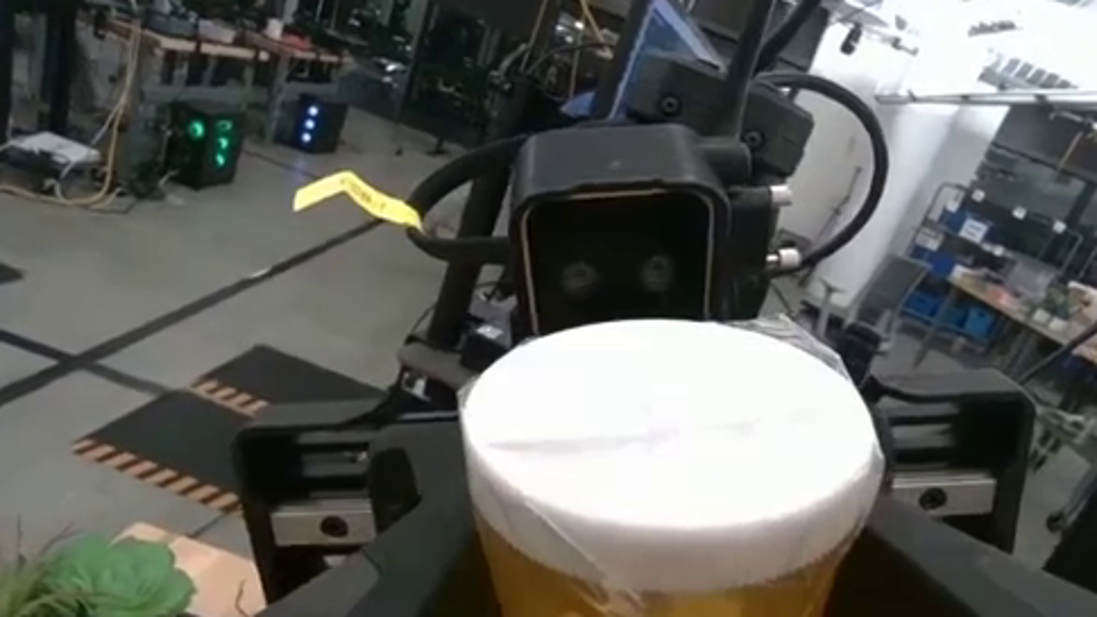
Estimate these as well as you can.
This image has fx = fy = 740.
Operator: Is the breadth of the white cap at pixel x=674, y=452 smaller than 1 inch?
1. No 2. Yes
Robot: 1.
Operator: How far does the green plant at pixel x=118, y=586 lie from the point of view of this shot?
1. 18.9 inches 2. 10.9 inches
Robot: 1.
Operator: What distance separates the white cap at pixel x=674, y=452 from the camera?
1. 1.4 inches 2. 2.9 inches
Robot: 2.
